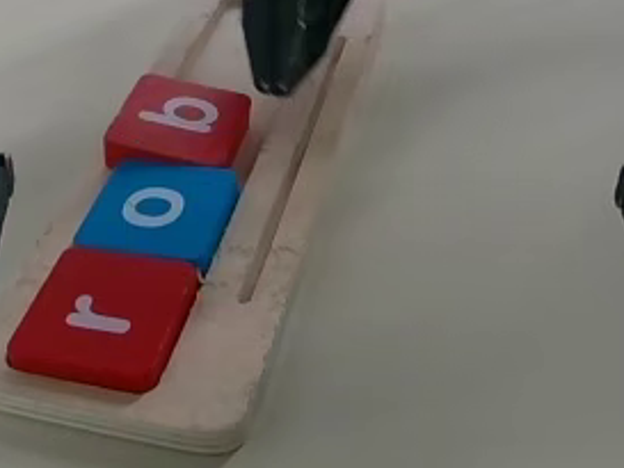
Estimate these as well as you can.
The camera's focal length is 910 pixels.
Operator: Need depth of the tray @ (289, 245) from the camera. Roughly is fine.
Robot: approximately 0.20 meters
Operator: Which has the lower depth value, the spot at pixel (421, 83) or the spot at pixel (211, 414)?
Robot: the spot at pixel (211, 414)
Operator: How far does the camera sit from the spot at pixel (197, 83)? Roughly is fine.
Robot: approximately 0.24 meters
Operator: Give me the depth of the spot at pixel (609, 457). Roughly is fine.
Robot: approximately 0.16 meters
